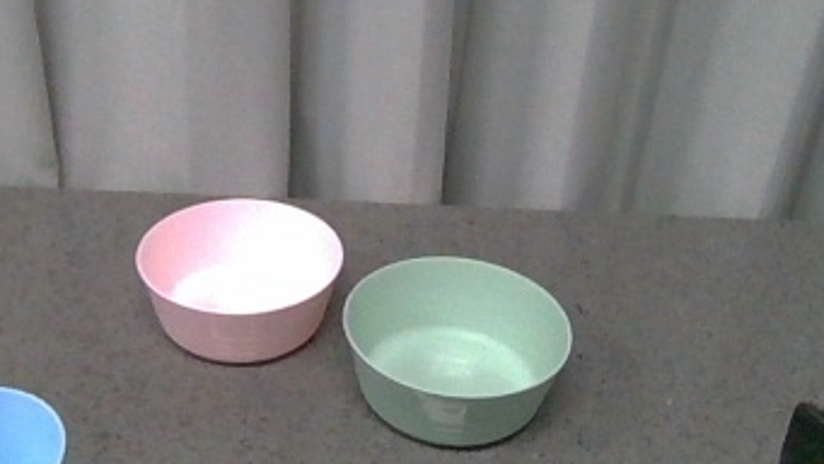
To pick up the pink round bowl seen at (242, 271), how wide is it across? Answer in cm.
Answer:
Probably around 11.3cm.
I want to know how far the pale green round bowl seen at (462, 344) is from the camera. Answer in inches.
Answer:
21.7in, roughly.
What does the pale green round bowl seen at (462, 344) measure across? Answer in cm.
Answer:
Somewhere near 11.3cm.
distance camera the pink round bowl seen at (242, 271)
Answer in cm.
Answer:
Looks like 61.4cm.
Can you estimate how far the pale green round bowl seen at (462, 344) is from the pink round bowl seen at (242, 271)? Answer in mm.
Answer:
I get 148mm.
